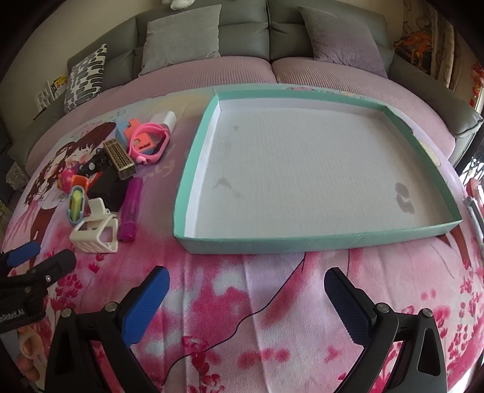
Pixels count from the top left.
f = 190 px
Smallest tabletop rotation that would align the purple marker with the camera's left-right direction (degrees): 80
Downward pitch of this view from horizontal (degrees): 51
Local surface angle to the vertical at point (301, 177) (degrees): 88
